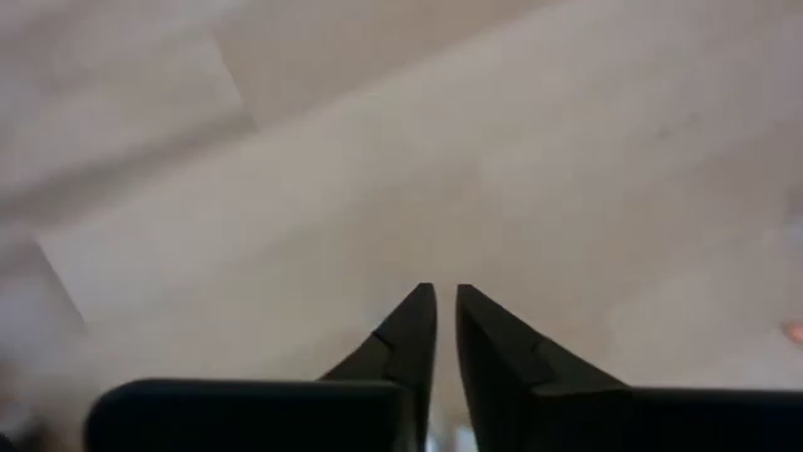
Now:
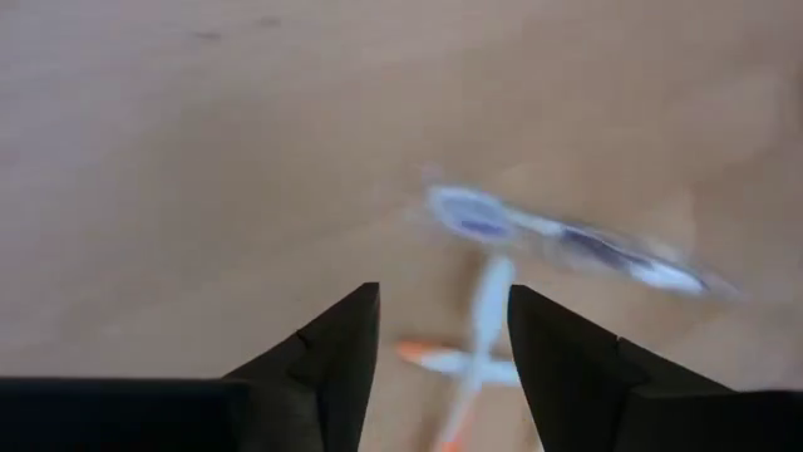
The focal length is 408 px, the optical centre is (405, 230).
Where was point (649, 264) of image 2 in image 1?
out of view
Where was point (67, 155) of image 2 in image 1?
[607, 217]
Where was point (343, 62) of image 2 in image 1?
[750, 137]
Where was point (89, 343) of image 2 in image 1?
[611, 324]
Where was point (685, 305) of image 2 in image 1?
out of view
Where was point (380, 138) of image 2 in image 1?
[776, 182]
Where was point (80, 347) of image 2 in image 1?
[607, 326]
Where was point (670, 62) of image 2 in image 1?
out of view
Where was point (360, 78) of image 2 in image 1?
[761, 145]
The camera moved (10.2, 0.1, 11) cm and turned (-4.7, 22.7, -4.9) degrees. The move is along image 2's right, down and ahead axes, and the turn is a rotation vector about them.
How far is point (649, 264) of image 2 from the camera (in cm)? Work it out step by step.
Match in image 1: out of view, so can't triangulate
Depth ≈ 22.0 cm
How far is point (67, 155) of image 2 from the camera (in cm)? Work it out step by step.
Match in image 1: (607, 217)
Lens distortion: small
Corrected for the turn = (607, 217) rotated by (4.7, -22.7, 4.9) degrees = (433, 195)
Shift in x = 433 − 67 = 366 px
Pixels from centre = 433 − 405 = 28 px
Depth = (focal length × move right − pixels from centre × move ahead) / shift = (408 × 10.2 − 28 × 11) / 366 = (4161.6 − 308) / 366 = 3853.6 / 366 = 10.5 cm
